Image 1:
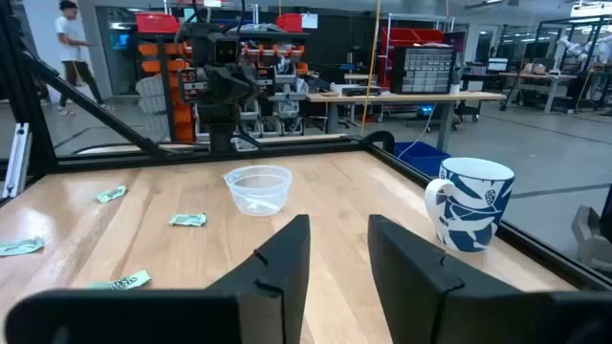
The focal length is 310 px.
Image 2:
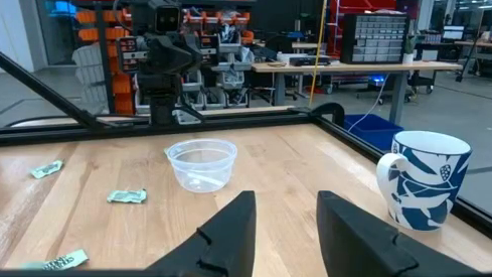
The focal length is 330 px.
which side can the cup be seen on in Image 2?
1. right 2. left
1. right
